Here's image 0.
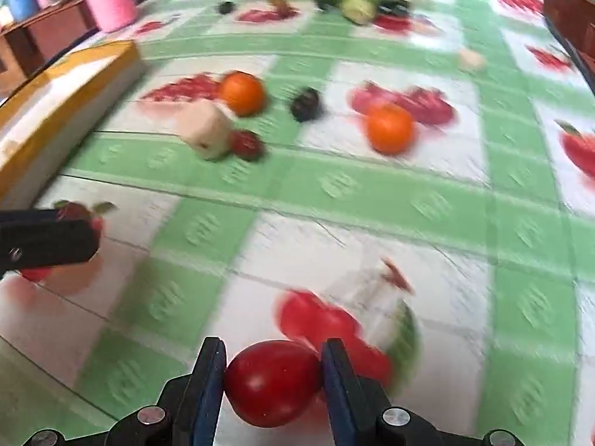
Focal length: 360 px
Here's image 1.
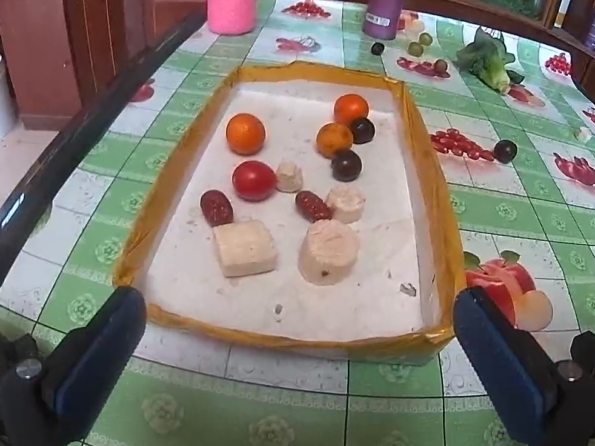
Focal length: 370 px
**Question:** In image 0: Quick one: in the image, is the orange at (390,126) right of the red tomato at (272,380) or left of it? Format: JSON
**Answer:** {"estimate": "right"}

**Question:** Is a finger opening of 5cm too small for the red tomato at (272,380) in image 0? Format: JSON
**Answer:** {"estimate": false}

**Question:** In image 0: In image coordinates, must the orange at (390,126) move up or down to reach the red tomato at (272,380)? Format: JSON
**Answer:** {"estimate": "down"}

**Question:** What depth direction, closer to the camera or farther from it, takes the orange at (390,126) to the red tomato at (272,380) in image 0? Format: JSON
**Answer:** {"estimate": "closer"}

